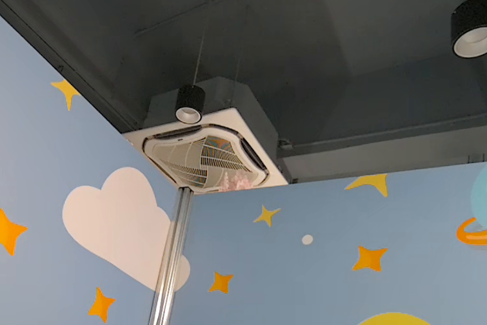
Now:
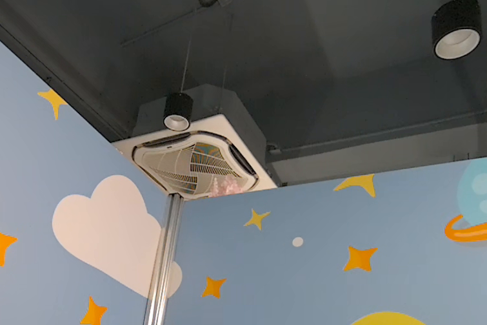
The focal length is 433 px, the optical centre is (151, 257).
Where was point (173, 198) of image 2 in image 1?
[183, 192]
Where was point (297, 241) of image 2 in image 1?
[307, 238]
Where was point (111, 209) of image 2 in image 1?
[121, 200]
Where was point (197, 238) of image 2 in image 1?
[205, 232]
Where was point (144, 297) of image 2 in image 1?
[152, 290]
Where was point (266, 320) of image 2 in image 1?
[273, 316]
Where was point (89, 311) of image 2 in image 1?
[96, 302]
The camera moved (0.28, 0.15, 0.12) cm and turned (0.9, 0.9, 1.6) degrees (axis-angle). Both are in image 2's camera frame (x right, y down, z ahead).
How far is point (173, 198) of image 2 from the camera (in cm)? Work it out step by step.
In image 1: (183, 192)
Lens distortion: small
With the camera's turn undone = (183, 192) rotated by (-0.9, -0.9, -1.6) degrees = (174, 198)
Disparity in x = 174 − 173 = 1 px, too small to triangulate
Depth ≈ 108.6 cm
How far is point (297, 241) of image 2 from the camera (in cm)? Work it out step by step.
In image 1: (307, 238)
Lens distortion: small
With the camera's turn undone = (307, 238) rotated by (-0.9, -0.9, -1.6) degrees = (299, 241)
Disparity in x = 299 − 297 = 2 px, too small to triangulate
Depth ≈ 89.8 cm
